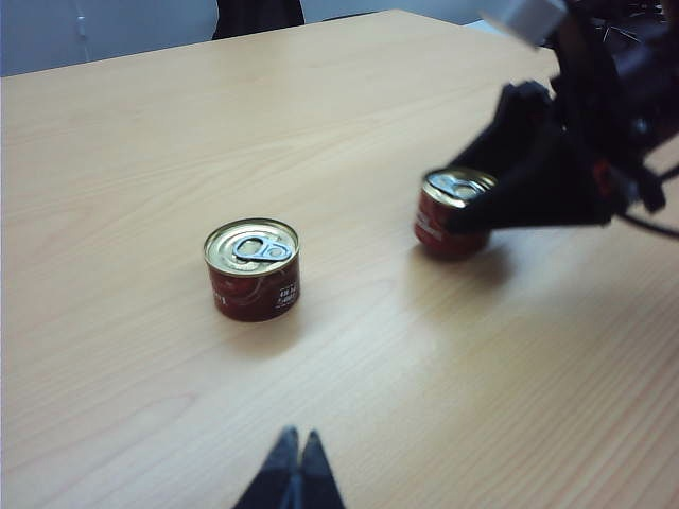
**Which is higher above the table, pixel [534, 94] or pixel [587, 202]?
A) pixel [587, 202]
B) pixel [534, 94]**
B)

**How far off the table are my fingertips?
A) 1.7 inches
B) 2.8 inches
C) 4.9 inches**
C)

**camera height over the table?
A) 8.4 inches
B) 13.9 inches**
A)

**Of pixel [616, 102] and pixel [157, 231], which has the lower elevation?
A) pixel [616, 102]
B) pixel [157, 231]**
B)

